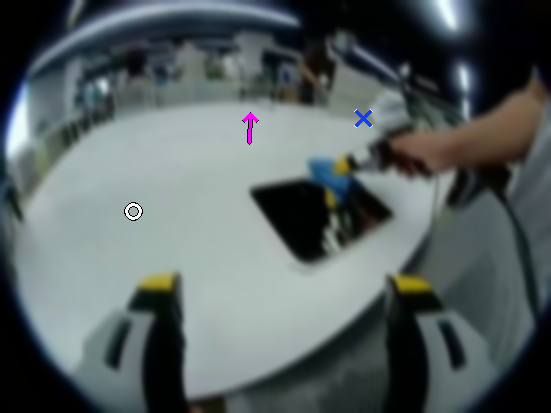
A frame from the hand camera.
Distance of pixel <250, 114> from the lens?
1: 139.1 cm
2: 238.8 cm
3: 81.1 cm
3
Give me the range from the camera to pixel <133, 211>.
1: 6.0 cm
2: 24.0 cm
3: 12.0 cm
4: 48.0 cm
2
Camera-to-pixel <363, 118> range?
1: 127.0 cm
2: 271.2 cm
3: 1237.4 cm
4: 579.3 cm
1
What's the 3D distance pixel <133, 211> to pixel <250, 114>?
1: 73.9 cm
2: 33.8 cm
1
